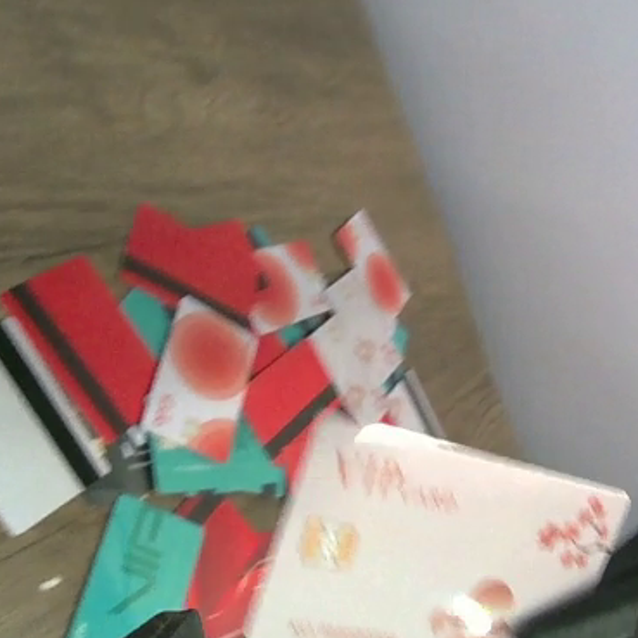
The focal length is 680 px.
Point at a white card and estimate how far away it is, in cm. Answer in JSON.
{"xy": [196, 398], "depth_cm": 38.1}
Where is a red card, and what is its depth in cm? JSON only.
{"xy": [70, 315], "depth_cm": 33.5}
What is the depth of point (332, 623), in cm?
15.2
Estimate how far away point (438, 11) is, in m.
0.663
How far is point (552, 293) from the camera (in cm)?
69.8
